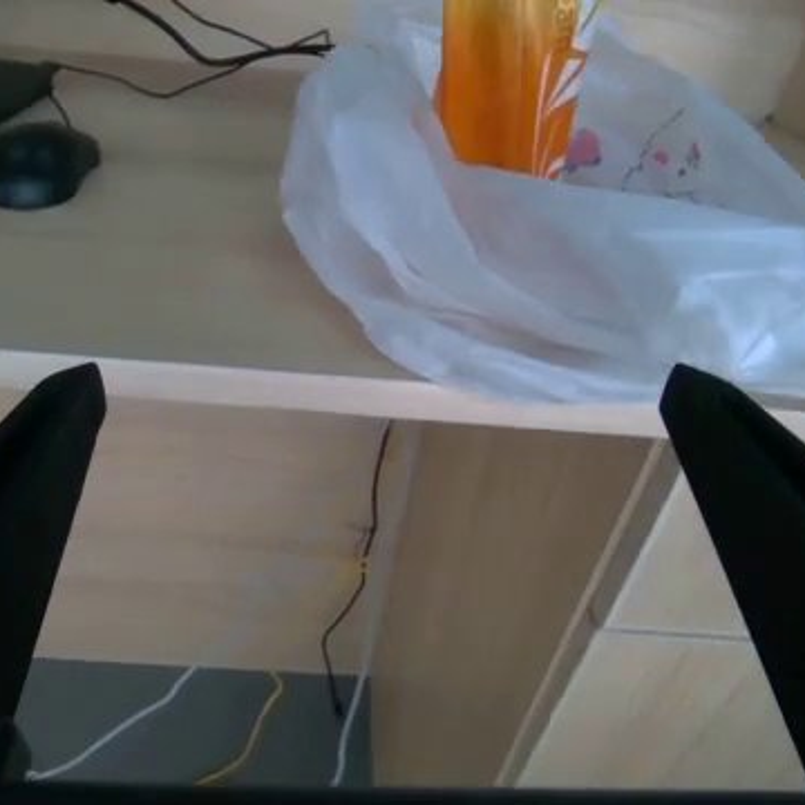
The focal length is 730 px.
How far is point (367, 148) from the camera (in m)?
0.290
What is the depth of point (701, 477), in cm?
12.0
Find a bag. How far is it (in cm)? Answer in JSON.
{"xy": [537, 289], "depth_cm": 24.9}
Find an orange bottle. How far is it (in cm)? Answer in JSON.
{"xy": [506, 92], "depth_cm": 28.2}
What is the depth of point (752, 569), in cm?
10.4
